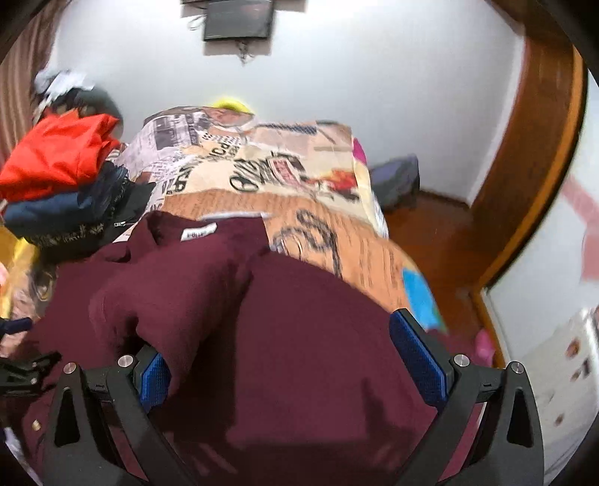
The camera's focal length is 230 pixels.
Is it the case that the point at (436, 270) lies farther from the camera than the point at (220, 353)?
yes
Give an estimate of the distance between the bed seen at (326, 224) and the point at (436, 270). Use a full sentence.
The bed seen at (326, 224) and the point at (436, 270) are 111.8 centimetres apart.
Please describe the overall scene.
The view shows a bedroom in which a large dark garment is spread out in front of the gripper. Behind it is a surface covered with a printed fabric bearing lettering, with a stack of clothes to the left. A pale wall and a brown wooden door frame are visible in the background.
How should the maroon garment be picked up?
Grasp a fold of fabric gently.
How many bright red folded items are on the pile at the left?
There is one bright red folded item on the pile.
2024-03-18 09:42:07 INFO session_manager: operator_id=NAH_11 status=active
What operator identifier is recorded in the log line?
NAH_11
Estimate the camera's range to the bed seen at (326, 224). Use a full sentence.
The bed seen at (326, 224) is at a depth of 31.8 centimetres.
